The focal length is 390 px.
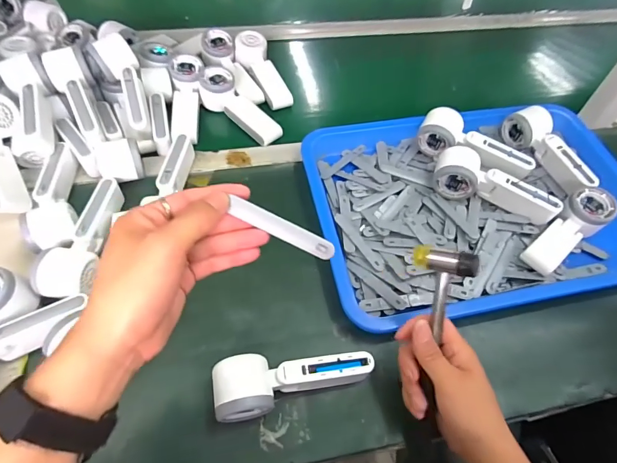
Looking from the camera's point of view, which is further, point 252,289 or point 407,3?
point 407,3

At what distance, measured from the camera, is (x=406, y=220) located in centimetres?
52.9

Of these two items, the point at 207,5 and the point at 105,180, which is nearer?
the point at 105,180

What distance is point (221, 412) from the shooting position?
386mm

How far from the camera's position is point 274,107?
68.5cm

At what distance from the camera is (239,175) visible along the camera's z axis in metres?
0.603

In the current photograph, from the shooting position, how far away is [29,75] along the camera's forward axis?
56.6 cm

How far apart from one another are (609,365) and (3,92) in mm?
877

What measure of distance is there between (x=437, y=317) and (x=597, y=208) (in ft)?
1.060

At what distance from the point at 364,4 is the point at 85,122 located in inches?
44.26

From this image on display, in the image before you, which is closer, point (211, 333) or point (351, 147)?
point (211, 333)

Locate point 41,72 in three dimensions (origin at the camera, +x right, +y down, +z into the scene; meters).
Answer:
(-0.391, -0.232, 0.571)

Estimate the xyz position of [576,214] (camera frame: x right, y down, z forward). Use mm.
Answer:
(367, -23, 533)

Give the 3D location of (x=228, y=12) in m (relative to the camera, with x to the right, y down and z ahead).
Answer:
(-0.227, -0.619, 1.101)

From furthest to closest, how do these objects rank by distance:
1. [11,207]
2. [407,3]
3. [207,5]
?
[407,3]
[207,5]
[11,207]

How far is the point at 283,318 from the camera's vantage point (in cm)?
48.7

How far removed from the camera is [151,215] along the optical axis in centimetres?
27.3

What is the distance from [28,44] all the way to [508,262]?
86.5 cm

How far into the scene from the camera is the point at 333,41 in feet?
5.502

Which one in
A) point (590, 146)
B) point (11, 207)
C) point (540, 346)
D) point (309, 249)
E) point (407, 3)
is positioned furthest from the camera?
point (407, 3)

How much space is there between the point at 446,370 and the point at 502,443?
2.96 inches

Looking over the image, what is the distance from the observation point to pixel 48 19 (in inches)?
29.02

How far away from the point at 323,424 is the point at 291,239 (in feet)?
0.755
